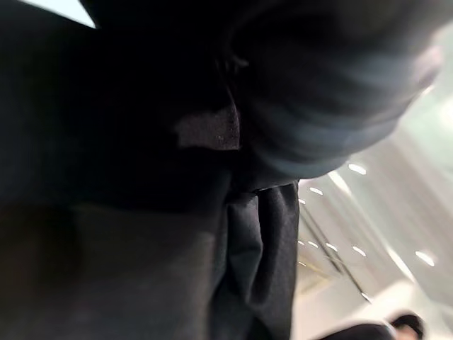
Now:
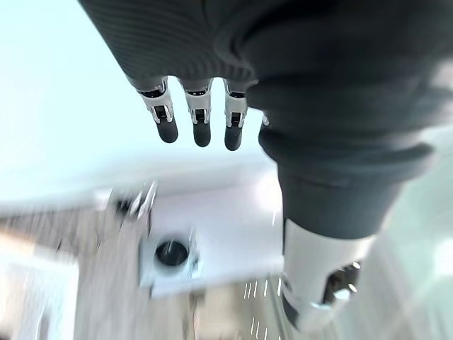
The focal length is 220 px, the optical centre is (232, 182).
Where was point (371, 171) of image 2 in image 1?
moved
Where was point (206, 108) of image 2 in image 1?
moved
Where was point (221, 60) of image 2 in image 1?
moved
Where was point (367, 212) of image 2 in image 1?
moved
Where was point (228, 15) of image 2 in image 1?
moved
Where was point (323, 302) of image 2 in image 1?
moved
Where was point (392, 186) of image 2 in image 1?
moved
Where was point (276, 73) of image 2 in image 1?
on the gripper
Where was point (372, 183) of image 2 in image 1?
moved
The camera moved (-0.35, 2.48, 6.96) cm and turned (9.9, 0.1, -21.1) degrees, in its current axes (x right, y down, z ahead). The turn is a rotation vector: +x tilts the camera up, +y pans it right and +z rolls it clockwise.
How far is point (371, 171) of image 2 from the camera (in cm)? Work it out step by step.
Match in image 1: it moved, so can't triangulate
Depth by eye ≈ 6.0 cm
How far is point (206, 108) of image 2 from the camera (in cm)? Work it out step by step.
Match in image 1: it moved, so can't triangulate
Depth by eye ≈ 18.5 cm
